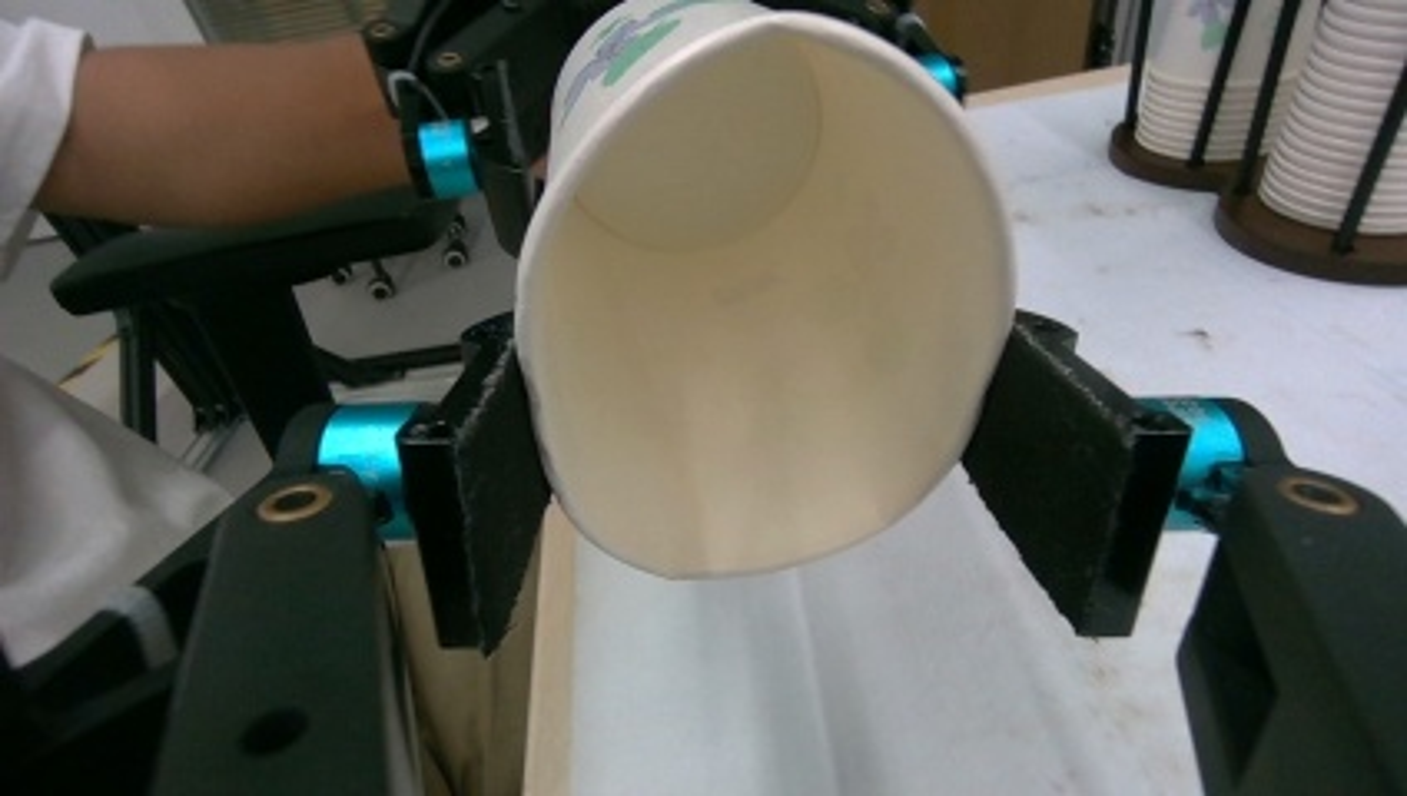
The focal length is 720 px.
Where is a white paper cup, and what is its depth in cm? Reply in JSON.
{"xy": [768, 290], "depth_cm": 14.4}
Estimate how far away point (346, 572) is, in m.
0.06
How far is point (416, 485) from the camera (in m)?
0.07
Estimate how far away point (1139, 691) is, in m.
0.19
